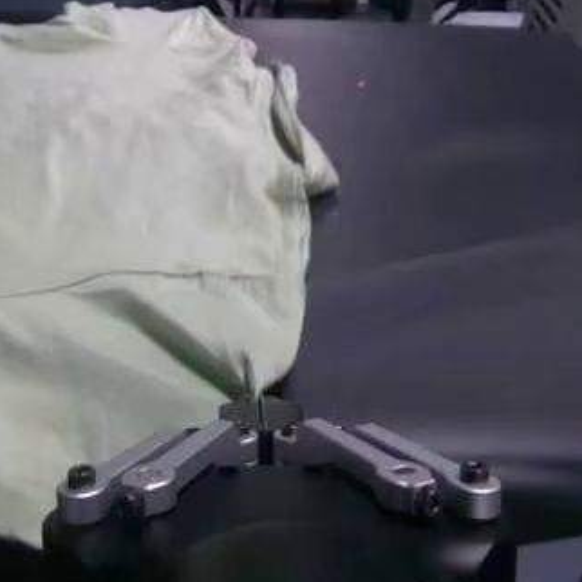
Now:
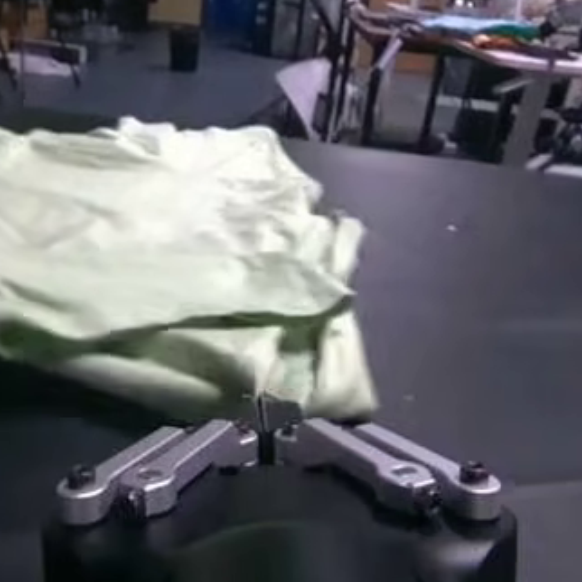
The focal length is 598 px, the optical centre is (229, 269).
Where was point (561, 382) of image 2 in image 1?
[445, 193]
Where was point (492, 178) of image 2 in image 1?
[395, 35]
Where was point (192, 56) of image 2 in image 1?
out of view
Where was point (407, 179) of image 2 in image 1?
[321, 46]
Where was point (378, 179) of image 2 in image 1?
[296, 48]
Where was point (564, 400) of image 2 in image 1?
[447, 205]
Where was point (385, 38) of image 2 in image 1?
out of view
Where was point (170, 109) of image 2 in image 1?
out of view
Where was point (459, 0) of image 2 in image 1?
out of view
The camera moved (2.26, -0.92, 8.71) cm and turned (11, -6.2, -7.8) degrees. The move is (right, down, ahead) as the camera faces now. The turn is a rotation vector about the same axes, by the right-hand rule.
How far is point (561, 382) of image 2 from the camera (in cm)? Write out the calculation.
Match in image 1: (445, 193)
Lens distortion: small
Corrected for the turn = (445, 193) rotated by (-11, 6.2, 7.8) degrees = (522, 343)
Shift in x = 522 - 561 = -39 px
Pixels from centre = 522 - 229 = 293 px
Depth = (focal length × move right - pixels from centre × move ahead) / shift = (598 × 2.26 - 293 × 8.71) / (-39) = (1351.48 - 2552.03) / (-39) = -1200.55 / (-39) = 30.8 cm
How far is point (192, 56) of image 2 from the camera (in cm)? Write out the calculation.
Match in image 1: out of view, so can't triangulate
Depth by eye ≈ 512.7 cm
